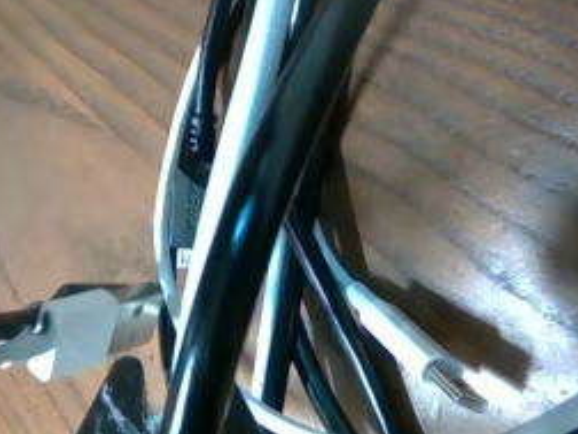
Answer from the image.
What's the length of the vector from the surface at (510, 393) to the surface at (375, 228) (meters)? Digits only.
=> 0.035
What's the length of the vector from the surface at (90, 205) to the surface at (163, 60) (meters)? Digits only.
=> 0.051
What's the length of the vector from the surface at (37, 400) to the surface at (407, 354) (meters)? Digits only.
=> 0.145
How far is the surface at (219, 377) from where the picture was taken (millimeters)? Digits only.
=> 71
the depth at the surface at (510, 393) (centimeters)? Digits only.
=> 12.8
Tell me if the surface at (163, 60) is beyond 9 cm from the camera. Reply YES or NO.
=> YES.
